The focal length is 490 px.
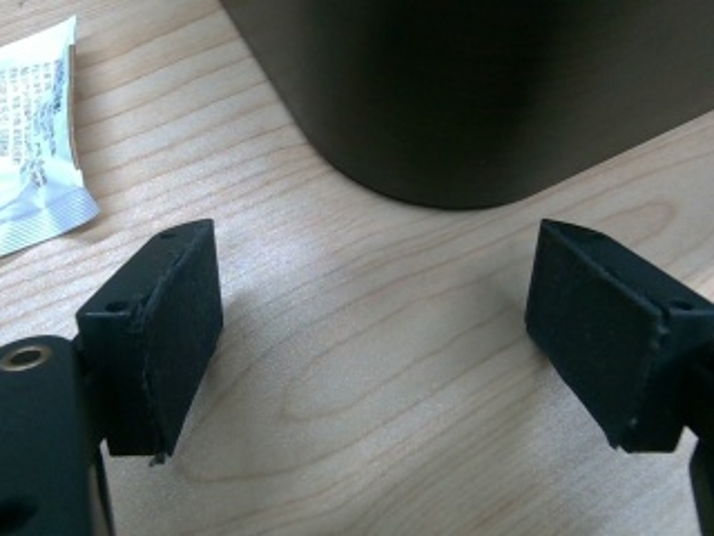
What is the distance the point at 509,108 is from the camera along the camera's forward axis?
8.4 cm

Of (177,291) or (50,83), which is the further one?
(50,83)

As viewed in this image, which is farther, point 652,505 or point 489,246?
point 489,246

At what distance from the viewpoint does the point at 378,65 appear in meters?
0.08

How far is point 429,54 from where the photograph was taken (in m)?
0.07

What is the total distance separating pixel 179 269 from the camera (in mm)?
74

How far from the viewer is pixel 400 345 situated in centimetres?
10.2

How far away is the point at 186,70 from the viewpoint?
0.13 m

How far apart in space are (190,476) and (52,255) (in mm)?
60

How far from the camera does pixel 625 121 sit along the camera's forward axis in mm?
107

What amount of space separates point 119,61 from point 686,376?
0.15 metres

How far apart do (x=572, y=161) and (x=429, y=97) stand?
47mm

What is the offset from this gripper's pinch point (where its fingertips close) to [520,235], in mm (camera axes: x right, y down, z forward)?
(37, -3, 7)

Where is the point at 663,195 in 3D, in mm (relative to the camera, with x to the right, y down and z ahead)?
(76, -18, 121)

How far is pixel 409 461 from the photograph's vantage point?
0.09 m

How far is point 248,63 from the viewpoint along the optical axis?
0.14 meters

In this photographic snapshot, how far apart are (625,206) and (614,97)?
0.117 feet

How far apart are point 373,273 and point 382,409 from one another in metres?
0.03

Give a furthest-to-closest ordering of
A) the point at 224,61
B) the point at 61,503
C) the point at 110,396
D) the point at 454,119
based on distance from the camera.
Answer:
the point at 224,61
the point at 454,119
the point at 110,396
the point at 61,503

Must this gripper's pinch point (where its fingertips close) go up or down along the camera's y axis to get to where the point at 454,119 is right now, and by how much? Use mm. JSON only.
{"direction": "up", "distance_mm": 22}

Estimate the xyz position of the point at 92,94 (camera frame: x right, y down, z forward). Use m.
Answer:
(-0.072, -0.047, 0.129)

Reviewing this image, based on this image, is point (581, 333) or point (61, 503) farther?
point (581, 333)

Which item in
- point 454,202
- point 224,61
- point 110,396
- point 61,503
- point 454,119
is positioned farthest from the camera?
point 224,61

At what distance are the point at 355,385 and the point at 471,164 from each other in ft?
0.17

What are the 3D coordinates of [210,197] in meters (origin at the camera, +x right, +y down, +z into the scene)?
(-0.035, -0.017, 0.116)

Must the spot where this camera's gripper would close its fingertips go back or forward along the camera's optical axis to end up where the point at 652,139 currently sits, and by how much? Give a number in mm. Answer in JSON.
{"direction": "forward", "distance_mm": 20}

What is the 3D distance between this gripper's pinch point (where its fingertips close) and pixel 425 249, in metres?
0.01
